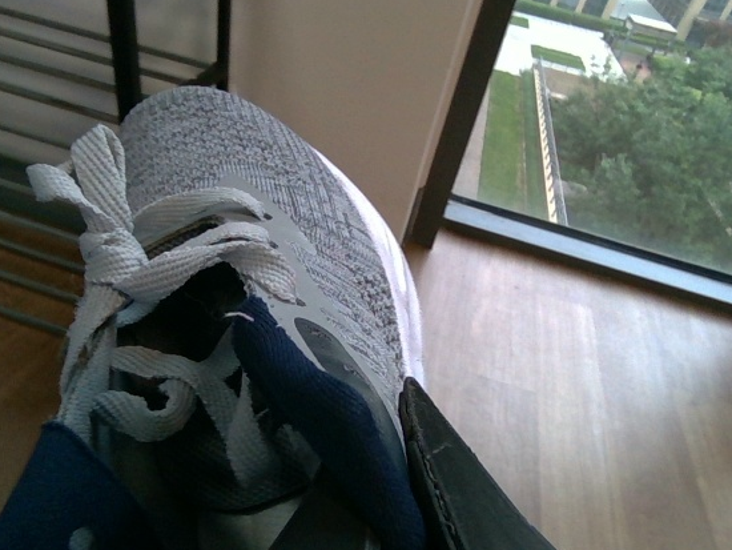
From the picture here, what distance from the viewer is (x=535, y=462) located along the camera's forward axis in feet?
2.352

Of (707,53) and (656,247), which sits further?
(656,247)

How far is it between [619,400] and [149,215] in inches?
34.51

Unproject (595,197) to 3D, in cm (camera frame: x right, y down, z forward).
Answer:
(50.5, -17.0, 117.8)

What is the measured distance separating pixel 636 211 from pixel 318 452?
50.04 inches

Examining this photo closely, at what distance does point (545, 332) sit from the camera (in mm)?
929

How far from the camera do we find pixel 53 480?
82 millimetres

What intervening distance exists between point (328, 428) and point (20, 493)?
0.176ft

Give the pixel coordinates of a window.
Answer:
[614, 111]

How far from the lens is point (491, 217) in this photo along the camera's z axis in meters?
1.209

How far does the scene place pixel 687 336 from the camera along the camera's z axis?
1.015 meters

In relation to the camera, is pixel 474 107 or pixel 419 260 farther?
pixel 419 260

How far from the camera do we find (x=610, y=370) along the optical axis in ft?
2.915

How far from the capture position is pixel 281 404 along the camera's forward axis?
7.1 cm

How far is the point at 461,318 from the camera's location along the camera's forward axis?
90.7 cm

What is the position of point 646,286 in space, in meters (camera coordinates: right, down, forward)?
(0.595, 0.026, 1.139)

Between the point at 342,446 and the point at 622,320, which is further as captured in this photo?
the point at 622,320
